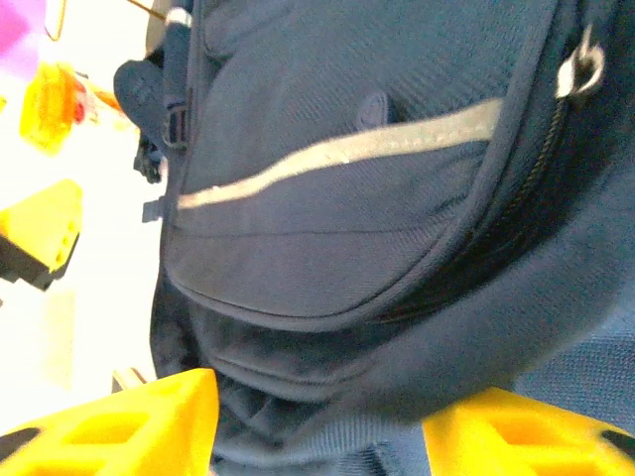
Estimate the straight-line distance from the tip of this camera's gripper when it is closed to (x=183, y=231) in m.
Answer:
0.194

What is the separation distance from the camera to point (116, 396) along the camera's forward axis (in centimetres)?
7.6

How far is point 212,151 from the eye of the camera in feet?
0.834

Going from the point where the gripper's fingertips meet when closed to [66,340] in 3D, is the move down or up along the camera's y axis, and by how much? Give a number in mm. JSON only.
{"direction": "down", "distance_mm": 122}

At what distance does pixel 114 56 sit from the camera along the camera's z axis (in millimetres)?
555

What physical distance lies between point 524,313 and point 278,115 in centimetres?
15.7

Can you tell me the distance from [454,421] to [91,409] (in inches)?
2.64

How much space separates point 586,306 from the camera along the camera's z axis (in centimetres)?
7.0

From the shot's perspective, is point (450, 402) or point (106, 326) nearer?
point (450, 402)

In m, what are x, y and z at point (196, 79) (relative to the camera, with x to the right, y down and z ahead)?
(-0.092, -0.123, 0.296)

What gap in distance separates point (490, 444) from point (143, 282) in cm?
43.0

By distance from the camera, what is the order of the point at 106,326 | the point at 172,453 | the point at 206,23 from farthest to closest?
the point at 106,326 → the point at 206,23 → the point at 172,453

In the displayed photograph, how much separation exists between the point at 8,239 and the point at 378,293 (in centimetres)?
27.3

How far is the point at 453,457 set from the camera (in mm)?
72

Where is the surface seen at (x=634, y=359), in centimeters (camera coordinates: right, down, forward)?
(8.0, 3.0, 9.7)

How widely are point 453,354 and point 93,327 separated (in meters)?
0.554

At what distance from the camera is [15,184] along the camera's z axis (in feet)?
1.942

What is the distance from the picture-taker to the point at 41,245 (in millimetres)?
268

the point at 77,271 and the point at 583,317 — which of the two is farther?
the point at 77,271

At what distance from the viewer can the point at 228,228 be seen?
0.693ft

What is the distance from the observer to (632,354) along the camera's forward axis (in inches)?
3.71

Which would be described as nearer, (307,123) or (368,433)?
(368,433)

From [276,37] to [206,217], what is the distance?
4.41 inches

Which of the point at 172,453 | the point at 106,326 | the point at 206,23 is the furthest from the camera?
the point at 106,326

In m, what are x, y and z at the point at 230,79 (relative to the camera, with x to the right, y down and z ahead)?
(-0.056, -0.105, 0.253)

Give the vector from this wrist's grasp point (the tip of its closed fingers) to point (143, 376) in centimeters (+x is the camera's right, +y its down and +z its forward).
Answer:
(-18.5, 10.7, 31.8)

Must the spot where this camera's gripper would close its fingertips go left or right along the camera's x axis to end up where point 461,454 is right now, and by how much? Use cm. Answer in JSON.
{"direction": "right", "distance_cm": 2.5}
